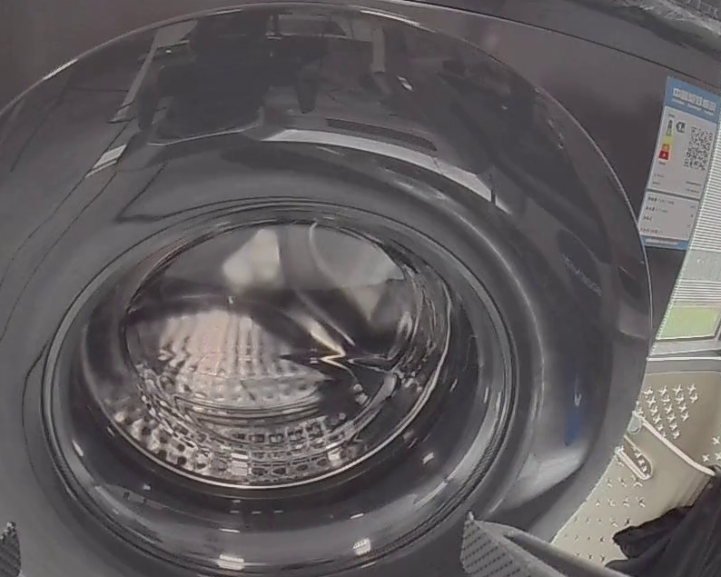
1. From where this photo was taken, how far away is the spot at pixel (576, 94) (inches)? A rough figure will do. Reply in plain English.
It's about 10 in away.
2. What's the camera's distance to the spot at pixel (307, 73) (inches)? A rough figure will do. Reply in plain English.
7 in.
3. Please report the distance between the lens and the spot at pixel (72, 554). Answer in inches. A rough figure will do. Reply in plain English.
11 in or so.
4. What's the camera's distance to the spot at pixel (366, 67) (inches)? A rough figure will do. Reply in plain English.
That's 8 in.
5. How far does the camera sit from the spot at pixel (599, 514) (inches)? A rough figure will do. Reply in plain English.
About 25 in from the camera.
